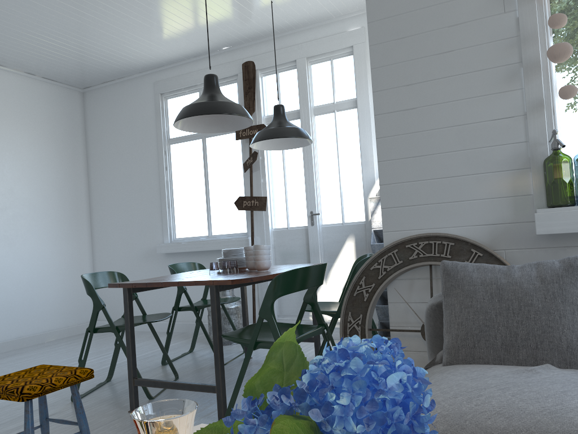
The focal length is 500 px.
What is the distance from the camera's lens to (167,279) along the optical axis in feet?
12.4

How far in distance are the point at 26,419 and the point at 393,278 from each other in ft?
6.84

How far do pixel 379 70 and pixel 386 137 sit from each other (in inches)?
16.6

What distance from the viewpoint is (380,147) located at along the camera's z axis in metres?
3.16

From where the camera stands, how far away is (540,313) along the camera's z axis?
2158mm

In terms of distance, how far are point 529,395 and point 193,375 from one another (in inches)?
130

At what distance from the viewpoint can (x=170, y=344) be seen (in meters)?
5.98

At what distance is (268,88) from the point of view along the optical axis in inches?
247

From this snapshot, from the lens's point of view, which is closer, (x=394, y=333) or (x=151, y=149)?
(x=394, y=333)

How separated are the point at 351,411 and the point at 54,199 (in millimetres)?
7542

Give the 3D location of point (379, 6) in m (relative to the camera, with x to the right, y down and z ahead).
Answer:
(0.57, -1.38, 3.15)

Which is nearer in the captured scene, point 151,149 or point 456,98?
point 456,98

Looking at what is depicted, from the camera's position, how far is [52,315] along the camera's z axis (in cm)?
693

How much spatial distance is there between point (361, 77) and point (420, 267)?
3.23 m

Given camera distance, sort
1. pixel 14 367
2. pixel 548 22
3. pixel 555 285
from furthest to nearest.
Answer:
pixel 14 367, pixel 548 22, pixel 555 285

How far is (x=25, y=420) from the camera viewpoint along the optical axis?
2.35 m

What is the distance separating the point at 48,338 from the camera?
683cm

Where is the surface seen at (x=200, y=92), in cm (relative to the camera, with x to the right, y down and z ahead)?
(-120, -179, 674)

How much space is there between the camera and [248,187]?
634 cm

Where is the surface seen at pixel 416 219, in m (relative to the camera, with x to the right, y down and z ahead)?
(0.78, -0.04, 3.05)

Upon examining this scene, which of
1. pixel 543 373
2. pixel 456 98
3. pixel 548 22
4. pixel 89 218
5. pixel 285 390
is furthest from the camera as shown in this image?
pixel 89 218

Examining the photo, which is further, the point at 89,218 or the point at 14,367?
the point at 89,218

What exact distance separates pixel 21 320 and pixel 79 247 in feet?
4.37
